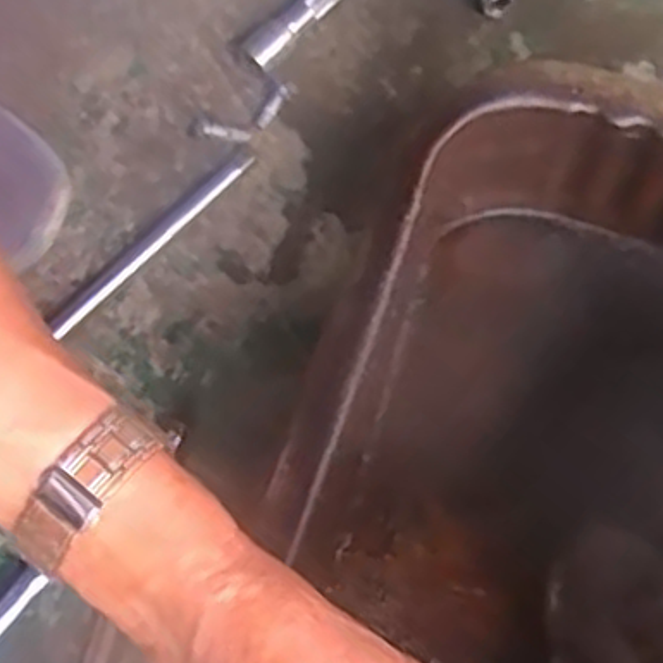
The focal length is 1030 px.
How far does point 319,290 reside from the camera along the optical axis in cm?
54.8

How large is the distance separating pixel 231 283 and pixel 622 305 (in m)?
0.20

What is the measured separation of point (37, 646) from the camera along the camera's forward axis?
49.8 centimetres

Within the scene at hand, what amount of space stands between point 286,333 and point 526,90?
0.573 ft

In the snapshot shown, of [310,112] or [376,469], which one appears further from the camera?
[310,112]

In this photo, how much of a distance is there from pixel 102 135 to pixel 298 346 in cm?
16.8

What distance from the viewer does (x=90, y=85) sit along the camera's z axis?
0.59 m

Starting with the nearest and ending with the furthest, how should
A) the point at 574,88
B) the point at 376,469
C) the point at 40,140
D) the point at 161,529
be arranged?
the point at 161,529
the point at 574,88
the point at 376,469
the point at 40,140

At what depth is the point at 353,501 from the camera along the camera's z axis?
505 millimetres

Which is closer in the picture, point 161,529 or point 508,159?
point 161,529

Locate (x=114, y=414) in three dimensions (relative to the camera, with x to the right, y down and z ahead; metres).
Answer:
(-0.066, 0.025, 0.321)

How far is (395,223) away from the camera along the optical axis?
446 millimetres

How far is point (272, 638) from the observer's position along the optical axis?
29.7cm

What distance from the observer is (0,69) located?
594 millimetres

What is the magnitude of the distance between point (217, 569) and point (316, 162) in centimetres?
31.2

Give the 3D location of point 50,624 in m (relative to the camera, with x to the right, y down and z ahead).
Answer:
(-0.134, 0.141, 0.501)

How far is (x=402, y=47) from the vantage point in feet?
1.93

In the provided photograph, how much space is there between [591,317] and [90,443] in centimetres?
28.7

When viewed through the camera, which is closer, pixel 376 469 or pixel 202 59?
pixel 376 469

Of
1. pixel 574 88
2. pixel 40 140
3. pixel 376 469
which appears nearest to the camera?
pixel 574 88

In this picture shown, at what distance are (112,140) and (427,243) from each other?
0.19 meters

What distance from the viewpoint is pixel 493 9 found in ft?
1.93

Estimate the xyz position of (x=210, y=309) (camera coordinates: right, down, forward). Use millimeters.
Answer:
(-63, -12, 546)
